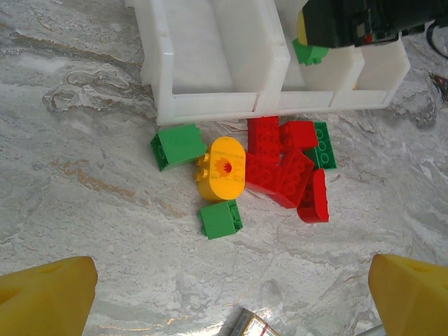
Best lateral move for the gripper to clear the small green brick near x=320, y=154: left.
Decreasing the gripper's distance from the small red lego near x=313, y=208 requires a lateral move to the right.
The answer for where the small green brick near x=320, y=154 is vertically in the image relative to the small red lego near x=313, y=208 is up.
